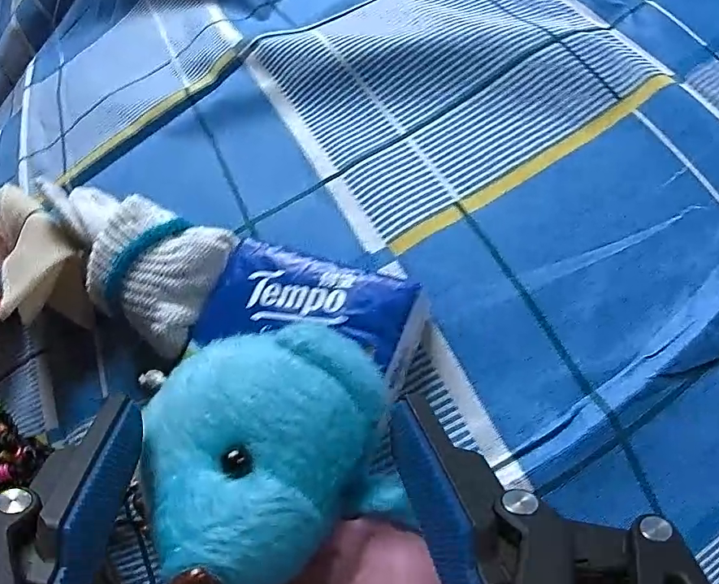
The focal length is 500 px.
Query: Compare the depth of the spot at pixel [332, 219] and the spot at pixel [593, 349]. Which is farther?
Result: The spot at pixel [332, 219] is deeper.
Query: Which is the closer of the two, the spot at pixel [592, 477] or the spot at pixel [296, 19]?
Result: Going with the spot at pixel [592, 477].
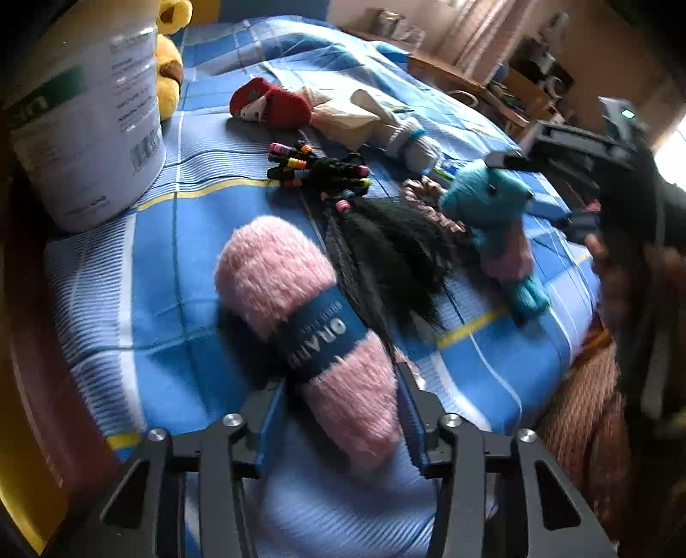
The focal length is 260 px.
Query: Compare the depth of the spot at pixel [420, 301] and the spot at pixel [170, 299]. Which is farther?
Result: The spot at pixel [420, 301] is deeper.
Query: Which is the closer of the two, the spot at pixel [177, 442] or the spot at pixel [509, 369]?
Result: Going with the spot at pixel [177, 442].
